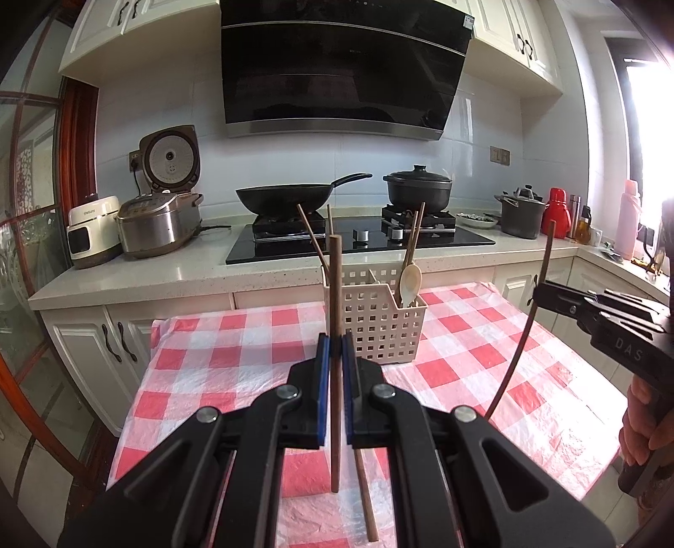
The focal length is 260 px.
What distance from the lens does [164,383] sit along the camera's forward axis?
1.106ft

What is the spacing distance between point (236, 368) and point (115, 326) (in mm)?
450

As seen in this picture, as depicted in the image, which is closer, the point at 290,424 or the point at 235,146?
the point at 290,424

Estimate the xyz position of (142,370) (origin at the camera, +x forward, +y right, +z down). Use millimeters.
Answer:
(571, -569, 272)

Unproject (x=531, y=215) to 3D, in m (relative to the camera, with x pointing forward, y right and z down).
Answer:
(0.785, 0.766, -0.242)

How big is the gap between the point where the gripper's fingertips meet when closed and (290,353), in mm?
329

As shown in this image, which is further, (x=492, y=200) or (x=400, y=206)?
(x=492, y=200)

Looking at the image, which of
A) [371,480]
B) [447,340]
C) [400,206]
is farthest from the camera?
[400,206]

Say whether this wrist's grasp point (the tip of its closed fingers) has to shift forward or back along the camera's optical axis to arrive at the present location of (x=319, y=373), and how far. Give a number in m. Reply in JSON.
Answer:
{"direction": "back", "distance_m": 0.041}

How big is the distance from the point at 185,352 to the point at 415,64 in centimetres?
113.8

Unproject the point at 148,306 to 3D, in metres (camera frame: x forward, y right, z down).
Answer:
(0.509, -0.452, 0.070)

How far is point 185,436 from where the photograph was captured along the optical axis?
0.052 m

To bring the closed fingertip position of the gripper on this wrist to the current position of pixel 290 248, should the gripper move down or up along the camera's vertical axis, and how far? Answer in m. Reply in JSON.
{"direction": "up", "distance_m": 0.110}

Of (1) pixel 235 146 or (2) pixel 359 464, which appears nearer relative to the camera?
(2) pixel 359 464

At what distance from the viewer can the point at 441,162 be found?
1.138 metres

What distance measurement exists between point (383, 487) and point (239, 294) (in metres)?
0.476

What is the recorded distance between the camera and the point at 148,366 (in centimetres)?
36.8

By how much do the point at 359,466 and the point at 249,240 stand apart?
26.18 inches

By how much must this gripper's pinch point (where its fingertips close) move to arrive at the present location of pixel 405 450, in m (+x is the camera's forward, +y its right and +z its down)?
(-0.079, 0.017, 0.007)

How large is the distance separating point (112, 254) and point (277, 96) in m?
0.813

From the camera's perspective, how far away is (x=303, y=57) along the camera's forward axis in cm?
64.2

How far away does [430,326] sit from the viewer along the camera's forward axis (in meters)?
0.495

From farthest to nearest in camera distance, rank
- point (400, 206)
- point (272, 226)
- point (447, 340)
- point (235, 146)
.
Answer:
point (235, 146) → point (400, 206) → point (272, 226) → point (447, 340)

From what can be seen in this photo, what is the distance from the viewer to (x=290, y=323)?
1.718ft

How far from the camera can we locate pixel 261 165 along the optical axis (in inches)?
38.61

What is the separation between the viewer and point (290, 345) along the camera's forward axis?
453 millimetres

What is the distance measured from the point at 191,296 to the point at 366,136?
948 mm
